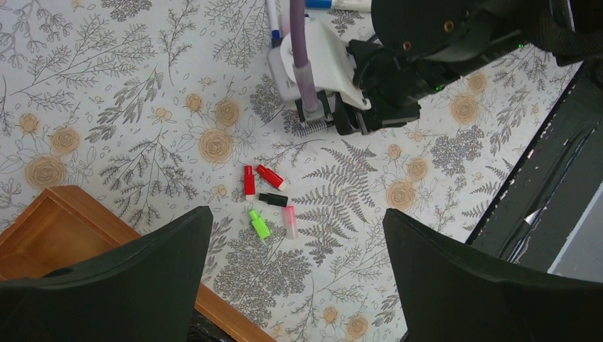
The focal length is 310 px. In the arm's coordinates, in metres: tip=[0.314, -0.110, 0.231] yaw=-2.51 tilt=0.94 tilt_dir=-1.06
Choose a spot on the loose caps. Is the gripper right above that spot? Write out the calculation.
Loose caps: pixel (274, 200)
Spot straight below the gripper: (271, 200)
Gap right in the picture ≈ 0.004 m
Gap up in the picture ≈ 0.000 m
Picture right, in the arm's axes = (cos(yaw), sin(yaw)) = (cos(-2.51), sin(-2.51)) = (-0.807, -0.590)
Picture up, in the arm's axes = (-sin(yaw), cos(yaw)) = (0.590, -0.807)
Move = gap right * picture right + gap up * picture up = 0.004 * (-0.807, -0.590) + 0.000 * (0.590, -0.807) = (-0.003, -0.002) m
Goal = tip + move = (0.314, -0.110) + (-0.003, -0.002) = (0.311, -0.112) m
Length of the move = sqrt((-0.003)^2 + (-0.002)^2) = 0.004 m
Lined up (within 0.02 m)? 0.004 < 0.02, so yes
